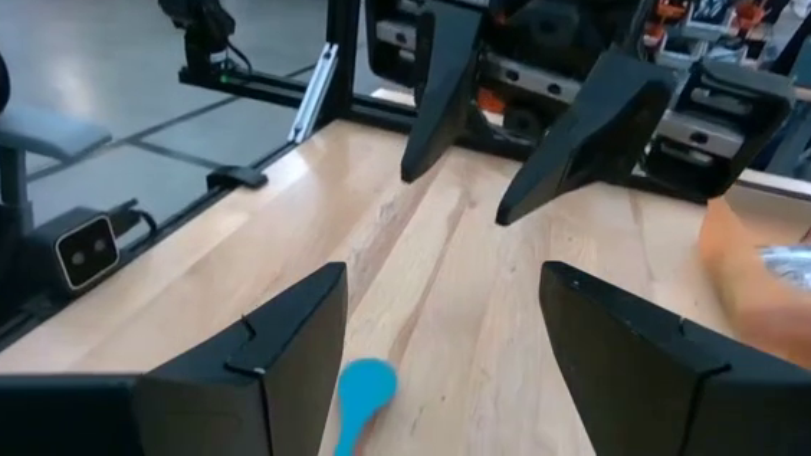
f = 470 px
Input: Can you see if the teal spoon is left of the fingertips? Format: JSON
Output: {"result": true}
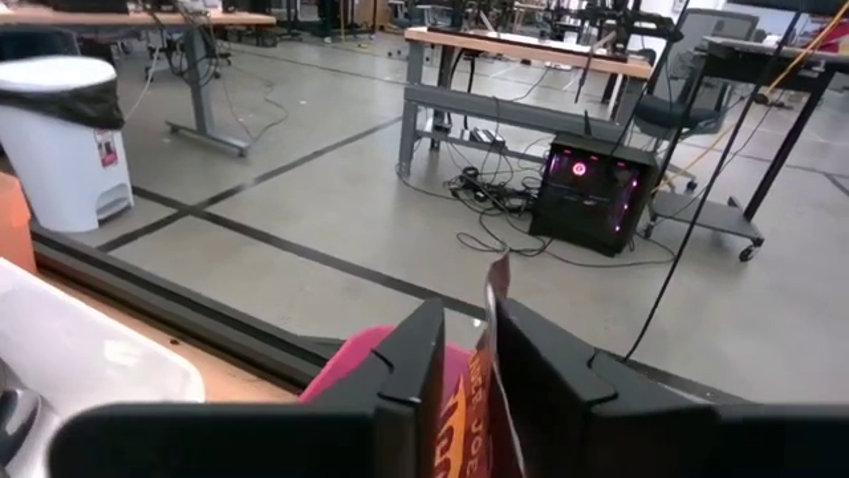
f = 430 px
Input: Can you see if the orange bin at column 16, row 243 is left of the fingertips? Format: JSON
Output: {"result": true}
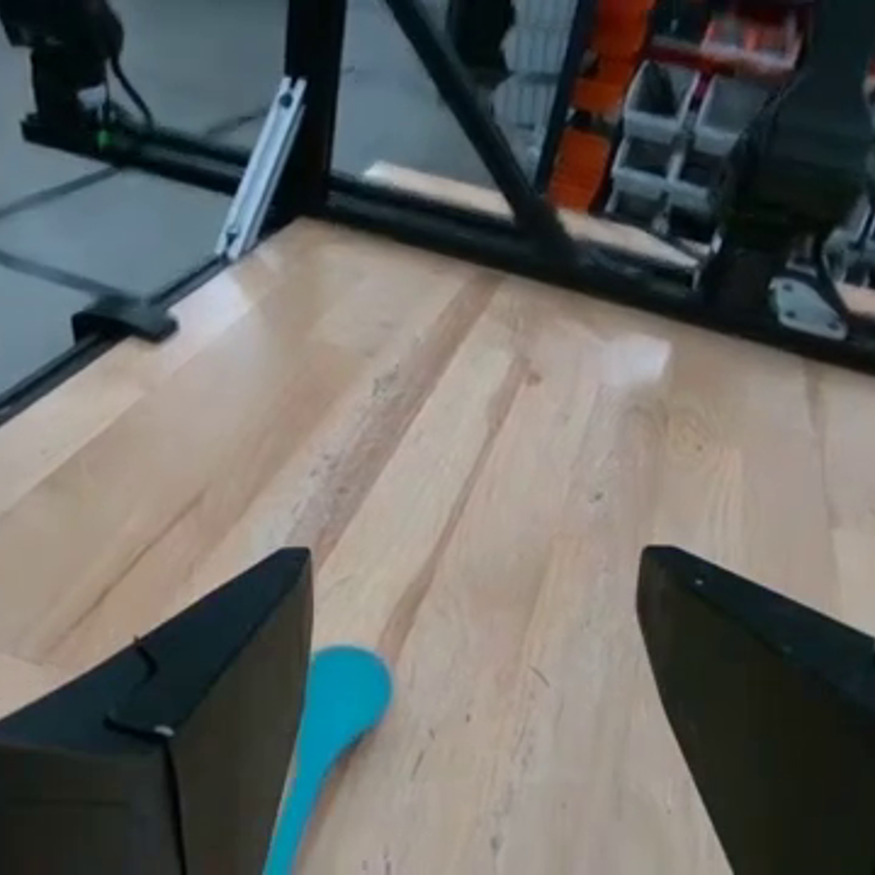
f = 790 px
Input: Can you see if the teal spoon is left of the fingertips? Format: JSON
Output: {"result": true}
